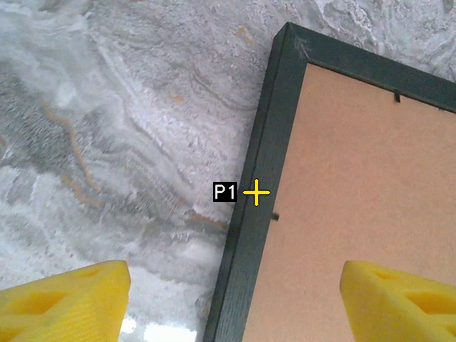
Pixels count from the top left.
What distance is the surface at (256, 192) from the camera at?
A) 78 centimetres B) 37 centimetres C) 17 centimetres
C)
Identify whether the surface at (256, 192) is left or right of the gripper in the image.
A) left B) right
B)
